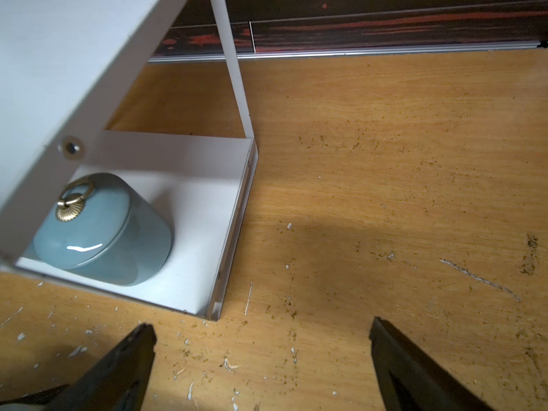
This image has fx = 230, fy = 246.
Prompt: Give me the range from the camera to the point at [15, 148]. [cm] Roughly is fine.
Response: approx. 7 centimetres

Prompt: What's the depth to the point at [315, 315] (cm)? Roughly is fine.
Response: approx. 23 centimetres

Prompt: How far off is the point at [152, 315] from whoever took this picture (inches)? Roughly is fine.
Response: approx. 9 inches

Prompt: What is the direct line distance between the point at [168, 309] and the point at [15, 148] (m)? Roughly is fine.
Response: approx. 0.18 metres

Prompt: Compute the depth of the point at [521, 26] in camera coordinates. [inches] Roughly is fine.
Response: approx. 15 inches

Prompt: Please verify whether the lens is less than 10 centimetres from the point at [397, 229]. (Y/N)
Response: N

